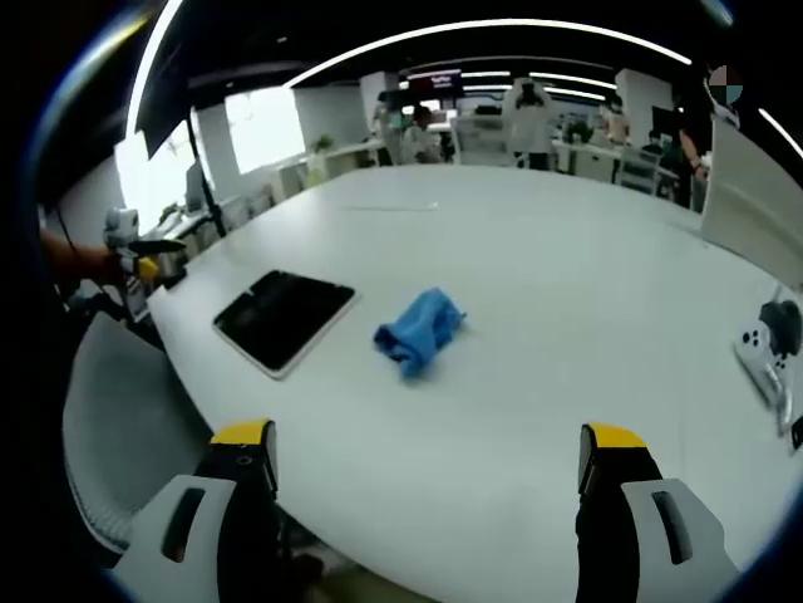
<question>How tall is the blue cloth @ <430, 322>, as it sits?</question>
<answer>3.2 centimeters</answer>
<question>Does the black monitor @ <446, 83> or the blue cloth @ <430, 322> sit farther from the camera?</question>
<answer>the black monitor</answer>
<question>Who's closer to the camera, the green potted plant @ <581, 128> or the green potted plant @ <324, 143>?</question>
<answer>the green potted plant @ <581, 128></answer>
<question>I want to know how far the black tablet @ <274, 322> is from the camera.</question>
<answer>32.6 centimeters</answer>
